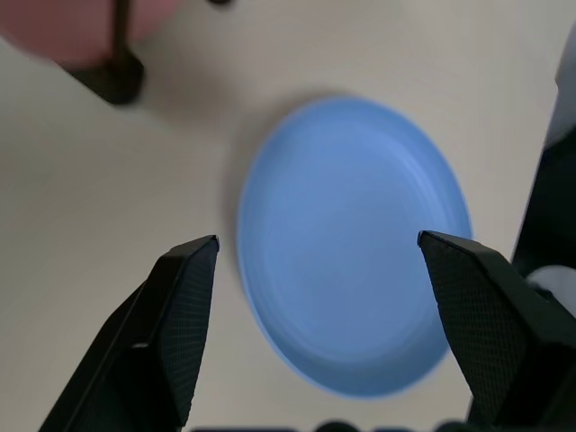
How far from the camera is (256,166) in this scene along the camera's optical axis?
0.21 metres

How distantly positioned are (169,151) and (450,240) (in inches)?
6.14

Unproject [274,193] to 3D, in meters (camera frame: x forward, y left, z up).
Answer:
(0.223, 0.006, 0.014)

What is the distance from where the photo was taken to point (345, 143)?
0.25 metres

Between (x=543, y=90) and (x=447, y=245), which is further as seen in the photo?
(x=543, y=90)

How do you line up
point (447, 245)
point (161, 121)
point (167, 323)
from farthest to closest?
point (161, 121) → point (447, 245) → point (167, 323)

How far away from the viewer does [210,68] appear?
0.705ft

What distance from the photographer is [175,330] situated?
6.9 centimetres

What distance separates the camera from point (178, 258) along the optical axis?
0.260 ft

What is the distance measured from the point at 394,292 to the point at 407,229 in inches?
1.95

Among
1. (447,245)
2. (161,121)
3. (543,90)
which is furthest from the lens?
(543,90)

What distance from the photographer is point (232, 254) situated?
20.6 cm

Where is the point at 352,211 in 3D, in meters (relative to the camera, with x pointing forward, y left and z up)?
(0.251, -0.048, 0.004)

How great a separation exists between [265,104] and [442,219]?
164 millimetres

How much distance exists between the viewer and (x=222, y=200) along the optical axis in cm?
20.8

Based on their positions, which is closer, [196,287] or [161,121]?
[196,287]

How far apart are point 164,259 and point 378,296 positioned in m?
0.20

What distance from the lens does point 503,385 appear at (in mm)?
67

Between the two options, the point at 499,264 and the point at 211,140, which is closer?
the point at 499,264

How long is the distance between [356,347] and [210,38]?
0.721ft

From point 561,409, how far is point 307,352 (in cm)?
17.1

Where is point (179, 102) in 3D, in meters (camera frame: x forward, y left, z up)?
(0.204, 0.060, 0.066)

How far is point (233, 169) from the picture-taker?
0.701 feet
